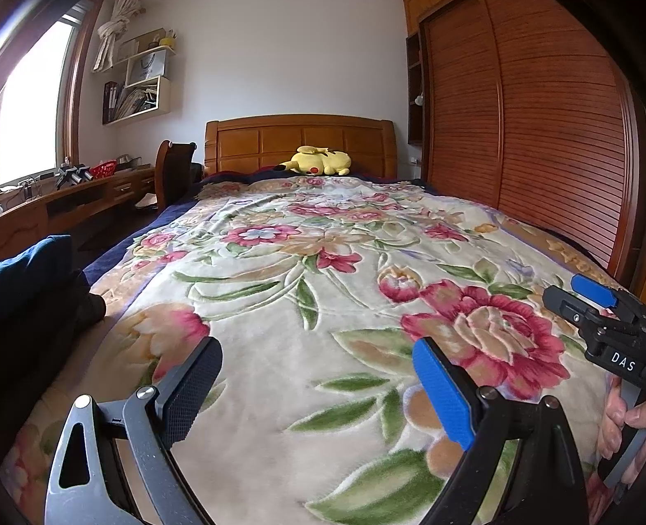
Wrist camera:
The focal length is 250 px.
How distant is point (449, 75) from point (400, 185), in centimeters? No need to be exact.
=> approx. 85 cm
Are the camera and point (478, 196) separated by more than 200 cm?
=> no
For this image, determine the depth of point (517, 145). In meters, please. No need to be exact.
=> approx. 0.78 m
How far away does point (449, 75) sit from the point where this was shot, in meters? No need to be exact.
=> approx. 1.10 m
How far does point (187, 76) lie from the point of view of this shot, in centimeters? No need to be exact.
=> approx. 136 cm
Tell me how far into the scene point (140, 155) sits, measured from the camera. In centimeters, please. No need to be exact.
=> approx. 152 cm
